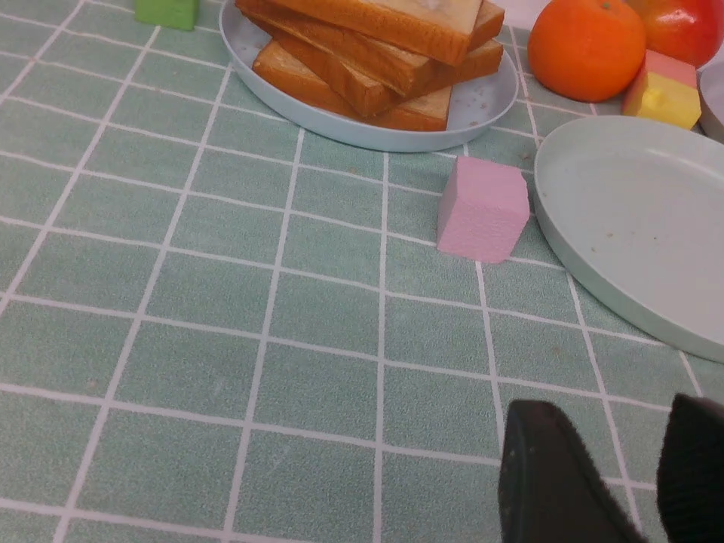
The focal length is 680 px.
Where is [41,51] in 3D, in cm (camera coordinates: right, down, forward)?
(-19.2, -13.1, 40.8)

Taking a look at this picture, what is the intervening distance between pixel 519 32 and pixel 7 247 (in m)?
0.427

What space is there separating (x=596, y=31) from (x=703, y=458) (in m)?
0.414

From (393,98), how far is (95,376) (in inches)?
8.62

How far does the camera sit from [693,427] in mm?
106

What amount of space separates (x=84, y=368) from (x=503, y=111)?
294 millimetres

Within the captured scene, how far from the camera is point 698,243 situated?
15.78 inches

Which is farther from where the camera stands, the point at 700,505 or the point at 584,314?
the point at 584,314

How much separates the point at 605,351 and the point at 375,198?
14.4 centimetres

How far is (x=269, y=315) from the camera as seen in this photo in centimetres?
29.9

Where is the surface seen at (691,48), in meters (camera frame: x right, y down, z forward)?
(0.233, -0.158, 0.490)

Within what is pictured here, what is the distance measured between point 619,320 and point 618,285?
0.029m

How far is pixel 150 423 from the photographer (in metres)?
0.246

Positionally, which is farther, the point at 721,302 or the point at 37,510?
the point at 721,302

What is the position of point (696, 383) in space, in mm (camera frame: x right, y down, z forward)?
(160, 54, 331)

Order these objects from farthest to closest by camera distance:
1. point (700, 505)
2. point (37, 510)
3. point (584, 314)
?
1. point (584, 314)
2. point (37, 510)
3. point (700, 505)

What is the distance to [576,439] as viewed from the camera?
3.97 inches

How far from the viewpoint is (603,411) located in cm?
30.6

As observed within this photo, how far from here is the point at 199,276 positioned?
1.001 ft

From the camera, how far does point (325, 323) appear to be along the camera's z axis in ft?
0.995

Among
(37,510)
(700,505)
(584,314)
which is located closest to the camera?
(700,505)

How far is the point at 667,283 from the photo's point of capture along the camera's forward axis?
365 millimetres
